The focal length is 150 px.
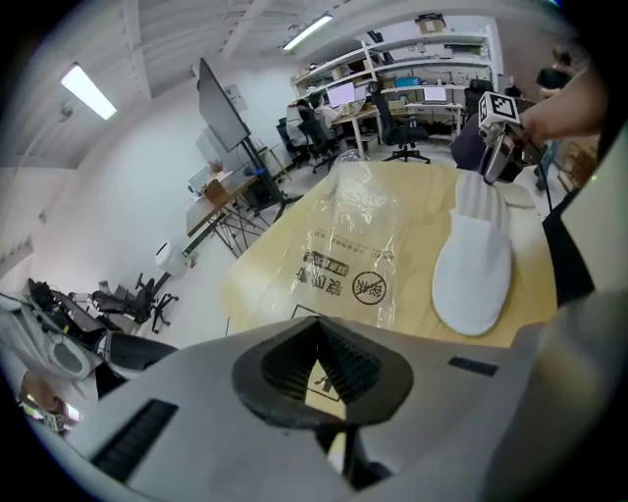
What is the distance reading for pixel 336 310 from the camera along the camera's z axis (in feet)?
0.671

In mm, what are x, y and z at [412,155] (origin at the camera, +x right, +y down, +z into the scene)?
(1384, -1293, 1691)

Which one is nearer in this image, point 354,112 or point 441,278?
point 441,278

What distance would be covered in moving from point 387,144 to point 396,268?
2155 millimetres

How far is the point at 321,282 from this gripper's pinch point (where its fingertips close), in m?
0.134

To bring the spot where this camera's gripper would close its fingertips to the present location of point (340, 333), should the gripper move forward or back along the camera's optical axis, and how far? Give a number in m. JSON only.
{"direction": "back", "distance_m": 0.032}

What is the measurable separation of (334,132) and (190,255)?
3.451m

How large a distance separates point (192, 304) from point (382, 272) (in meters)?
2.239

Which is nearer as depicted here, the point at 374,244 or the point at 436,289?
the point at 436,289

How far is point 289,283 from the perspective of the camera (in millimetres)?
265

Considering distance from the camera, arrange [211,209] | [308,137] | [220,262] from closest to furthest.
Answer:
1. [211,209]
2. [220,262]
3. [308,137]

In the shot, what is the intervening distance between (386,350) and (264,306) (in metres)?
0.237

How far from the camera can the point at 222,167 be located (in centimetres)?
171.8

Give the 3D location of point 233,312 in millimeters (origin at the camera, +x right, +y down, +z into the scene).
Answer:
(-168, 136, 267)

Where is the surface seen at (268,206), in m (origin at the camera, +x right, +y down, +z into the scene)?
(-0.750, -0.638, 2.275)

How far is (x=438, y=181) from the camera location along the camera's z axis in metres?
0.294

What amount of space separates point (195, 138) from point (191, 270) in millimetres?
2350

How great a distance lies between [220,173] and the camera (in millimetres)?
1734

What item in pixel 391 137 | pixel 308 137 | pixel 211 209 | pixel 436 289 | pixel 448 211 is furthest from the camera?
pixel 308 137

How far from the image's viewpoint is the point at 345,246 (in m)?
0.274

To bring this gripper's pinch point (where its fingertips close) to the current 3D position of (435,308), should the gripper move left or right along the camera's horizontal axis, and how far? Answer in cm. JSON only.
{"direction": "right", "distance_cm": 14.8}

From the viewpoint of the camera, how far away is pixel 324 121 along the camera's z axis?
1897mm

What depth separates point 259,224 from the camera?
2.067 meters

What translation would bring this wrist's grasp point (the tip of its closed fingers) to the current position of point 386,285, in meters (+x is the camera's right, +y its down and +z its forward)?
(0.095, 0.005, 0.090)

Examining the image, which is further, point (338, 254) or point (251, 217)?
point (251, 217)

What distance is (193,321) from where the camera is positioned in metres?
1.329

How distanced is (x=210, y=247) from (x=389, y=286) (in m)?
2.838
